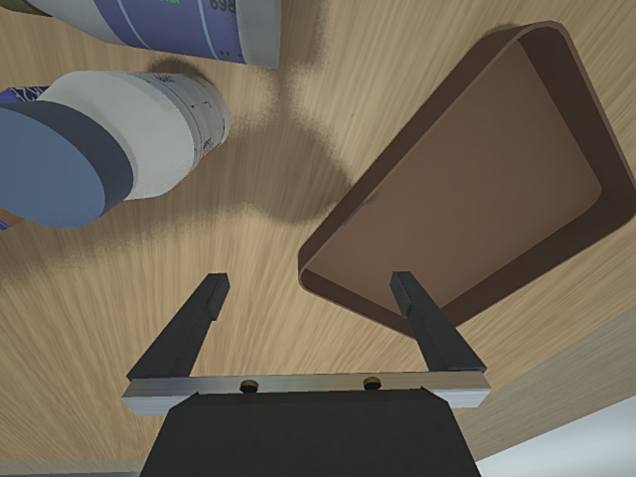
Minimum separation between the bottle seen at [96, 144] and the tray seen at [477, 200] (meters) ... 0.094
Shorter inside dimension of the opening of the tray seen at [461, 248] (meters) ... 0.190
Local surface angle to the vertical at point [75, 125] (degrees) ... 0
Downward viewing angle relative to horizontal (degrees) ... 55
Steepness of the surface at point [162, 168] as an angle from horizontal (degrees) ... 69
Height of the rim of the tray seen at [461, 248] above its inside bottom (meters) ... 0.027
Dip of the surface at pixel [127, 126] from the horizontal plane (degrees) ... 69
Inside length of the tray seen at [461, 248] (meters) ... 0.214
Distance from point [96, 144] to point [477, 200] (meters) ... 0.235
